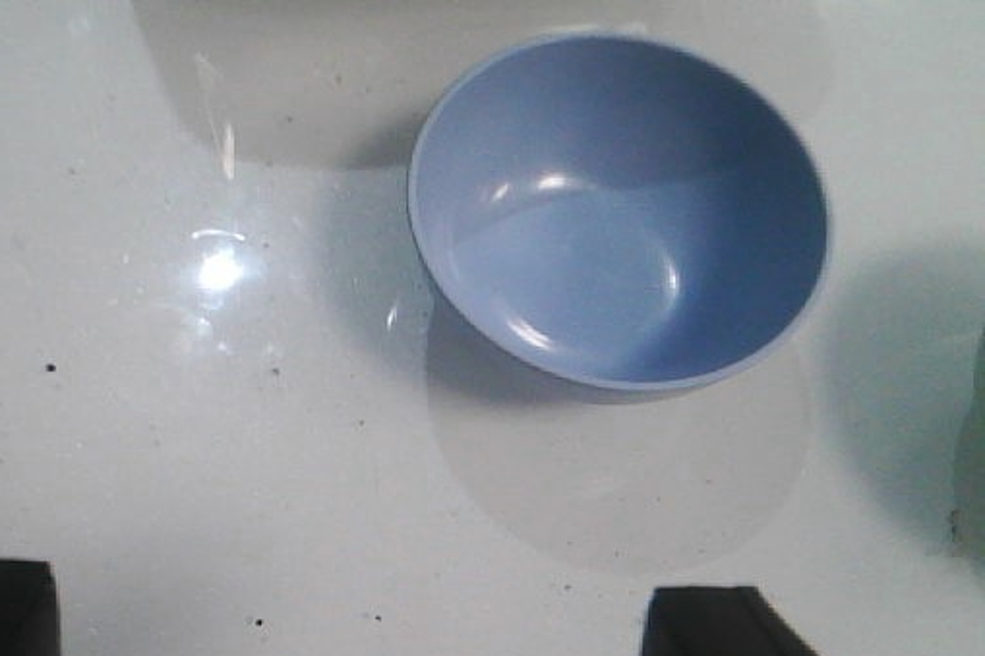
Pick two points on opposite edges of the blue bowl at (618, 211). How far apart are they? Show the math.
Physical span ≈ 13.1 cm
Edges: (428, 117), (803, 305)
Span in the image = √((803 - 428)² + (305 - 117)²) = 419 px
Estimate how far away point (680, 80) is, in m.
0.332
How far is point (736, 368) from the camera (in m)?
0.280
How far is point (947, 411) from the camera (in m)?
0.339
